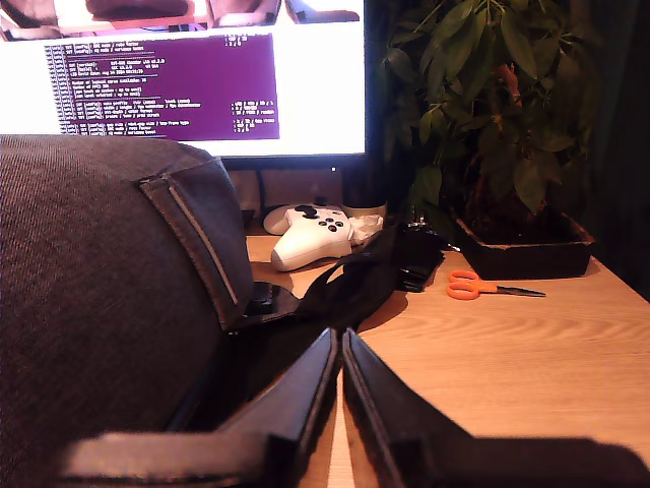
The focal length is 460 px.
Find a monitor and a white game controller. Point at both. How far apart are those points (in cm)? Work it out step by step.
Monitor: pixel (229, 78), depth ≈ 54.3 cm
White game controller: pixel (317, 231), depth ≈ 55.3 cm
Gap across the image ≈ 20.7 cm
Depth gap = 55.3 - 54.3 = 1.0 cm
Total distance = sqrt(gap across the image^2 + depth gap^2) = sqrt(20.7^2 + 1.0^2) = 20.7 cm
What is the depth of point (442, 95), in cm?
52.1
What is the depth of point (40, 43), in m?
0.541
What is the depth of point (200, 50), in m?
0.535
